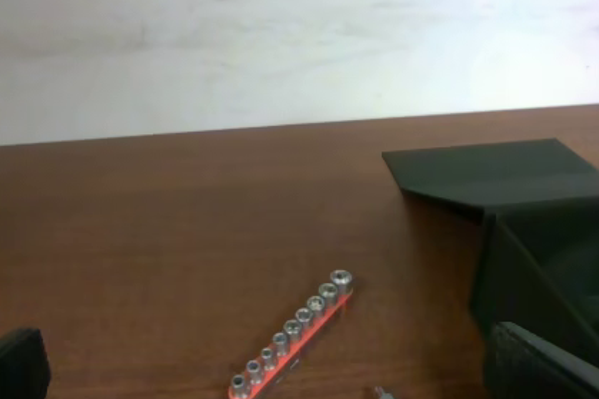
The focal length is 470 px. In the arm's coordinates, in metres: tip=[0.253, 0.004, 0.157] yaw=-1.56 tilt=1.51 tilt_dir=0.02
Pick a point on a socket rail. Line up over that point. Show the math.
Socket rail: pixel (293, 338)
Spot straight below the gripper: below the picture
Offset right in the picture ≈ 0.007 m
Offset up in the picture ≈ 0.142 m
Picture right, in the arm's axes = (cos(yaw), sin(yaw)) = (cos(-1.56), sin(-1.56)) = (0.011, -1.000)
Picture up, in the arm's axes = (-sin(yaw), cos(yaw)) = (1.000, 0.011)
Move = offset right × picture right + offset up × picture up = 0.007 × (0.011, -1.000) + 0.142 × (1.000, 0.011) = (0.142, -0.005) m
Target = tip + move = (0.253, 0.004) + (0.142, -0.005) = (0.395, -0.001) m
Distance to move = √(0.142² + (-0.005)²) = 0.142 m
Lined up to begin with (within 0.02 m)? 0.142 ≥ 0.02, so no
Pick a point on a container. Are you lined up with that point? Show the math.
Container: pixel (539, 285)
Spot straight below the gripper: below the picture
Offset right in the picture ≈ 0.135 m
Offset up in the picture ≈ 0.118 m
Picture right, in the arm's axes = (cos(yaw), sin(yaw)) = (cos(-1.56), sin(-1.56)) = (0.011, -1.000)
Picture up, in the arm's axes = (-sin(yaw), cos(yaw)) = (1.000, 0.011)
Move = offset right × picture right + offset up × picture up = 0.135 × (0.011, -1.000) + 0.118 × (1.000, 0.011) = (0.119, -0.134) m
Target = tip + move = (0.253, 0.004) + (0.119, -0.134) = (0.372, -0.130) m
Distance to move = √(0.119² + (-0.134)²) = 0.179 m
Lined up (within 0.02 m)? 0.179 ≥ 0.02, so no
